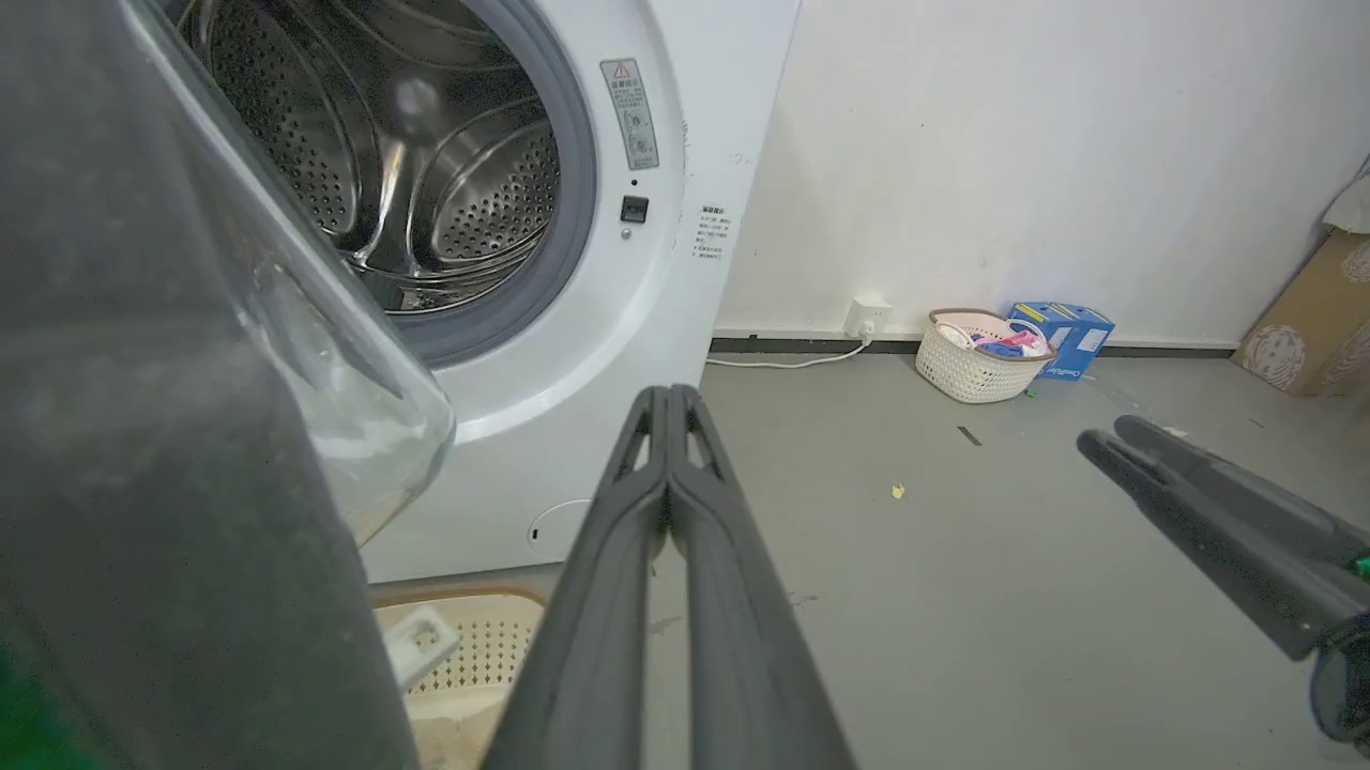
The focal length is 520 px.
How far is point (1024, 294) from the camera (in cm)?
138.3
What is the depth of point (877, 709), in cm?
61.2
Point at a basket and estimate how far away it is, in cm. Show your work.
Pixel: (982, 378)
Endpoints: (922, 343), (1038, 373)
Apparent size = sqrt((1038 - 922)^2 + (373 - 343)^2) = 120 px
Physical size: about 27.9 cm
Depth = focal length * physical size / apparent size = 520 * 27.9 / 120 = 120.9 cm
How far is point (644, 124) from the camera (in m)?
0.406
